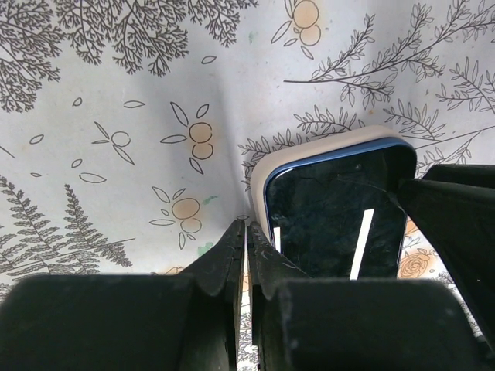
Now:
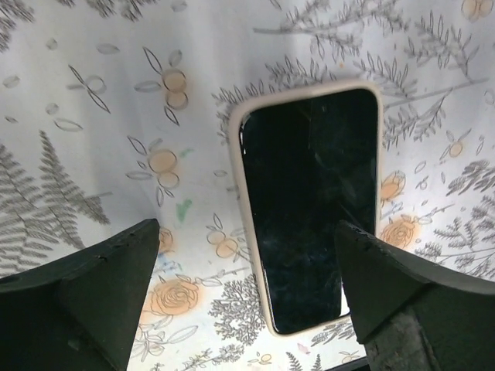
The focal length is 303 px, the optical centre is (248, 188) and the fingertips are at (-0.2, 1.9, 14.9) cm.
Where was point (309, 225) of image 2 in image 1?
[331, 270]
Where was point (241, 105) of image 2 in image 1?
[268, 156]
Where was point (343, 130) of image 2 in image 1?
[375, 186]
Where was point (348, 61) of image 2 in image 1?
[378, 108]
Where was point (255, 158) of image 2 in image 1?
[282, 214]
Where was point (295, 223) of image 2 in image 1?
[316, 269]
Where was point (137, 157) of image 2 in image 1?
[161, 205]
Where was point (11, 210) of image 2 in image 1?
[35, 257]
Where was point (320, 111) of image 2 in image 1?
[354, 169]
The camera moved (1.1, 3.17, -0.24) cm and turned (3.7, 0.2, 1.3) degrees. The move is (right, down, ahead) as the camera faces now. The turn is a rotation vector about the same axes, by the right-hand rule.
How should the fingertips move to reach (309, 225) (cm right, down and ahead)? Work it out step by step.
Match in image 1: (331, 270)
Lens distortion: small
Without the rotation = (331, 270) rotated by (-3.7, -0.2, -1.3) degrees = (334, 289)
Shift in y = 289 − 225 = 64 px
Pixels from centre = 289 − 188 = 101 px
Depth = (focal length × move down − pixels from centre × move ahead) / shift = (303 × 3.17 − 101 × (-0.24)) / 64 = (960.51 − (-24.24)) / 64 = 984.75 / 64 = 15.4 cm
Right of the camera = (x − centre x) × depth / focal length = (309 − 248) × 15.4 / 303 = 3.1 cm
Down from the camera = (y − centre y) × depth / focal length = (225 − 188) × 15.4 / 303 = 1.9 cm
Offset = (right, down, depth) − fingertips = (3.1, 1.9, 15.4) − (-0.2, 1.9, 14.9) = (3.3, 0.0, 0.5) cm
Between the fingers? maybe
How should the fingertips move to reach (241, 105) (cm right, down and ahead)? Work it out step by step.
Match in image 1: (268, 156)
Lens distortion: small
Without the rotation = (268, 156) rotated by (-3.7, -0.2, -1.3) degrees = (266, 175)
Shift in y = 175 − 105 = 70 px
Pixels from centre = 175 − 188 = -13 px
Depth = (focal length × move down − pixels from centre × move ahead) / shift = (303 × 3.17 − (-13) × (-0.24)) / 70 = (960.51 − 3.12) / 70 = 957.39 / 70 = 13.7 cm
Right of the camera = (x − centre x) × depth / focal length = (241 − 248) × 13.7 / 303 = -0.3 cm
Down from the camera = (y − centre y) × depth / focal length = (105 − 188) × 13.7 / 303 = -3.8 cm
Offset = (right, down, depth) − fingertips = (-0.3, -3.8, 13.7) − (-0.2, 1.9, 14.9) = (-0.1, -5.7, -1.2) cm
Between the fingers? no
